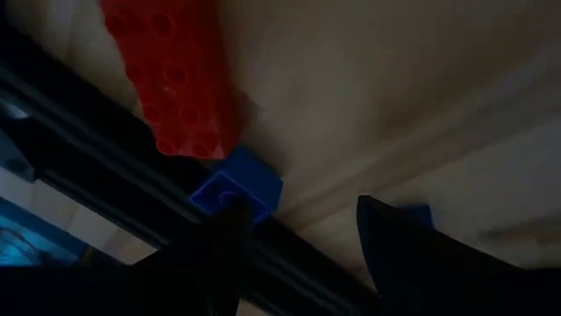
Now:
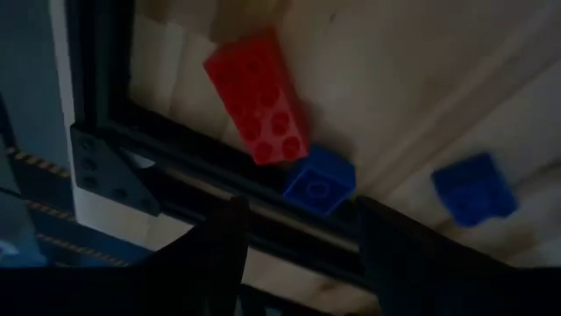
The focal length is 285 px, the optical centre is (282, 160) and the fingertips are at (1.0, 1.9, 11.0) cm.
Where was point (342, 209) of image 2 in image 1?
[260, 227]
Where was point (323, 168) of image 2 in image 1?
[241, 179]
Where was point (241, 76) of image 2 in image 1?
[146, 32]
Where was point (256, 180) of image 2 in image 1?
[160, 171]
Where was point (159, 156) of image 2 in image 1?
[35, 110]
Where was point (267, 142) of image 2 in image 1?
[175, 129]
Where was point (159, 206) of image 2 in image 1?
[33, 172]
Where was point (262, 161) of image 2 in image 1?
[166, 150]
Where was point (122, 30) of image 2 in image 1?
out of view
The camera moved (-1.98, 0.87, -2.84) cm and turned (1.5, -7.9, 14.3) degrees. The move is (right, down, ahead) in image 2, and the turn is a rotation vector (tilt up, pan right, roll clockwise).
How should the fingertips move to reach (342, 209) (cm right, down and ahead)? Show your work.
In image 1: (260, 227)
Lens distortion: small
Corrected for the turn = (260, 227) rotated by (-1.5, 7.9, -14.3) degrees = (317, 234)
Parallax in x = 317 - 342 = -25 px
Pixels from centre = 317 - 282 = 35 px
Depth = (focal length · move right - pixels from centre · move ahead) / parallax = (285 · (-1.98) - 35 · (-2.84)) / (-25) = (-564.3 - (-99.4)) / (-25) = -464.9 / (-25) = 18.6 cm
Right of the camera = (x - centre x) · depth / focal length = (342 - 282) · 18.6 / 285 = 3.9 cm
Down from the camera = (y - centre y) · depth / focal length = (209 - 160) · 18.6 / 285 = 3.2 cm
From the fingertips = (right, down, depth) - fingertips = (3.9, 3.2, 18.6) - (1.0, 1.9, 11.0) = (2.9, 1.3, 7.6) cm
Between the fingers? no
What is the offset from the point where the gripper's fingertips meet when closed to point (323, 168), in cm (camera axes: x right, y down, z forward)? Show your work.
In image 1: (241, 179)
Lens distortion: small
Corrected for the turn = (241, 179) rotated by (-1.5, 7.9, -14.3) degrees = (287, 191)
Parallax in x = 287 - 323 = -36 px
Pixels from centre = 287 - 282 = 5 px
Depth = (focal length · move right - pixels from centre · move ahead) / parallax = (285 · (-1.98) - 5 · (-2.84)) / (-36) = (-564.3 - (-14.2)) / (-36) = -550.1 / (-36) = 15.3 cm
Right of the camera = (x - centre x) · depth / focal length = (323 - 282) · 15.3 / 285 = 2.2 cm
Down from the camera = (y - centre y) · depth / focal length = (168 - 160) · 15.3 / 285 = 0.4 cm
From the fingertips = (right, down, depth) - fingertips = (2.2, 0.4, 15.3) - (1.0, 1.9, 11.0) = (1.2, -1.5, 4.3) cm
Between the fingers? no
